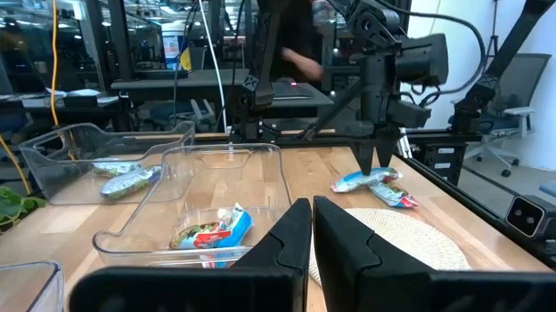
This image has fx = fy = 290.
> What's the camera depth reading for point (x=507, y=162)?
2.84 meters
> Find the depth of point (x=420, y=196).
0.51 meters
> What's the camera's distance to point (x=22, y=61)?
2.56 meters
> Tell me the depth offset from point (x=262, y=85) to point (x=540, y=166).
1.95 meters
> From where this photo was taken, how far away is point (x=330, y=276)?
0.08 meters
